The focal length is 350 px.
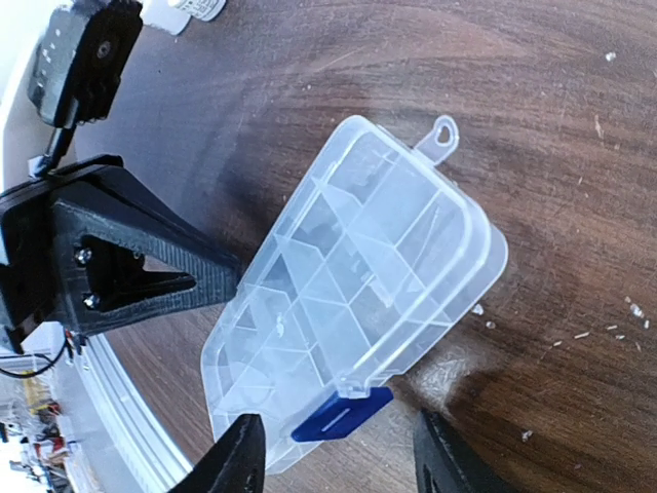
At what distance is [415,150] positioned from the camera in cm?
11.2

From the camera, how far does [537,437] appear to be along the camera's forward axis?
8.3 cm

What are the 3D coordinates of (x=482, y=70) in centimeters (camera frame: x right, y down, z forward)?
(4.9, -5.7, 9.7)

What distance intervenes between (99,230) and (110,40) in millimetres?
72

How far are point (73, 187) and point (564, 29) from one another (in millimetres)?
185

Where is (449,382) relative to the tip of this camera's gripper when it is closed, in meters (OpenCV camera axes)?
(0.036, -0.010, 0.010)

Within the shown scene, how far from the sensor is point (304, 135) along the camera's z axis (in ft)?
0.464

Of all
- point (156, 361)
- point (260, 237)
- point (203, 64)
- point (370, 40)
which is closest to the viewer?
point (370, 40)

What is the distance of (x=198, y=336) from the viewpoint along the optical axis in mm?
184

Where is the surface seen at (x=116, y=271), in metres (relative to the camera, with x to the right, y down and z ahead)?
(-0.096, 0.012, 0.134)

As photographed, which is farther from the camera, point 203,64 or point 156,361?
point 156,361

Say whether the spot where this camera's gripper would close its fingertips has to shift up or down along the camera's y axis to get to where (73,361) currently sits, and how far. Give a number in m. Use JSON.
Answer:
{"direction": "down", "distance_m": 0.120}

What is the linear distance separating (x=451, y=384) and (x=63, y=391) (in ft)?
2.400

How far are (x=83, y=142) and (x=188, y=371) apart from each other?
398mm

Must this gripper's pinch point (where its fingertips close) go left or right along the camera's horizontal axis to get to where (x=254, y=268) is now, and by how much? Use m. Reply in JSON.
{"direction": "left", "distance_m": 0.033}

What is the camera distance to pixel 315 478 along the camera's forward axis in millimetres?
133

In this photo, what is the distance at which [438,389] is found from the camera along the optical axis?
0.104 meters

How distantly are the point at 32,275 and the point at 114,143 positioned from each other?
247 millimetres

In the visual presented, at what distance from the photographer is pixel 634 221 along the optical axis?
0.071 meters

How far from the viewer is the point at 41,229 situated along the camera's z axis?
0.100 meters

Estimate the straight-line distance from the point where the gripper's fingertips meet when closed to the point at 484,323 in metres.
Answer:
0.054

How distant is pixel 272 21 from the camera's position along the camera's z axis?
15.9 centimetres

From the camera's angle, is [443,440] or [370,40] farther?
[370,40]

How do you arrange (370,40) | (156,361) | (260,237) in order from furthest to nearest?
1. (156,361)
2. (260,237)
3. (370,40)

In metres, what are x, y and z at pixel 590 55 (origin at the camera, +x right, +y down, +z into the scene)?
(0.079, -0.058, 0.076)

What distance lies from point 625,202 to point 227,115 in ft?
0.597

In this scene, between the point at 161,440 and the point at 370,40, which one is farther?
the point at 161,440
